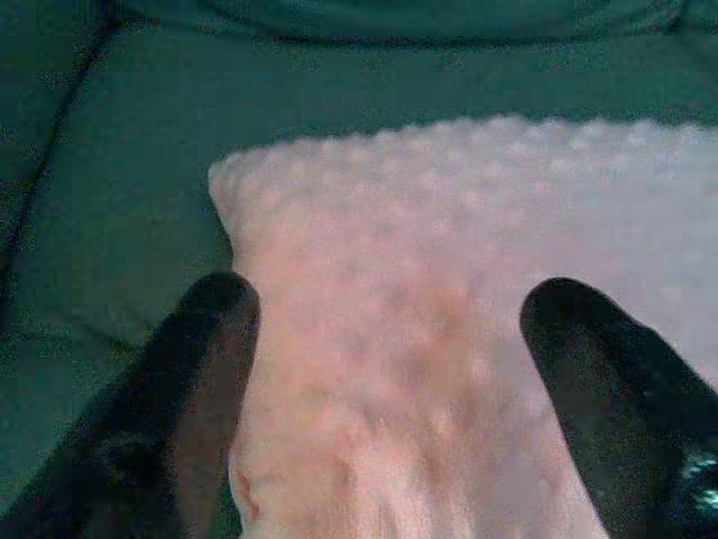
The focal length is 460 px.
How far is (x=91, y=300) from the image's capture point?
0.220 meters

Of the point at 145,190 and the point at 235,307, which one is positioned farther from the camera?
the point at 145,190

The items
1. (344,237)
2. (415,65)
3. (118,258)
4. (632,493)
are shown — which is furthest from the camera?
(415,65)

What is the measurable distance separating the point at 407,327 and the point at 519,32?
0.931 feet

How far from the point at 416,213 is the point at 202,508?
136 mm

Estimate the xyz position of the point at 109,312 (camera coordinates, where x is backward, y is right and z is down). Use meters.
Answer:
(-0.217, -0.122, 0.021)

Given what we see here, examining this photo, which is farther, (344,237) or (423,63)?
(423,63)

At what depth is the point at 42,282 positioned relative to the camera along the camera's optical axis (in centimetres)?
22.4

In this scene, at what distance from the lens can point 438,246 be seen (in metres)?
0.175

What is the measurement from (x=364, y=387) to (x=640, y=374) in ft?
0.297

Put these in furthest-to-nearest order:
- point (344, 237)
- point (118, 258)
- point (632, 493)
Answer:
point (118, 258), point (344, 237), point (632, 493)

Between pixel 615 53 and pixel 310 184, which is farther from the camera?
pixel 615 53

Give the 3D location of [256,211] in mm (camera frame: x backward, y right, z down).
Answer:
(-192, -45, -24)

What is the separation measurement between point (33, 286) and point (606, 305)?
0.826 feet

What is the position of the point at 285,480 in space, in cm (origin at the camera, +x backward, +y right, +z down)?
(-13.6, -2.3, 6.4)

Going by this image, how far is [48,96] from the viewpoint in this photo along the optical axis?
272mm

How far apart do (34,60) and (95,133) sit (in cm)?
4.9

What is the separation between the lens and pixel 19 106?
0.248 m

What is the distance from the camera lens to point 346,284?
0.166 metres

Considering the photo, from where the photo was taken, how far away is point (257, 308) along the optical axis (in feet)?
0.356

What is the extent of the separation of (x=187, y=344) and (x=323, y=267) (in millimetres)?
101

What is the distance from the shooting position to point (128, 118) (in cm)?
27.6

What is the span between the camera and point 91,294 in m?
0.221
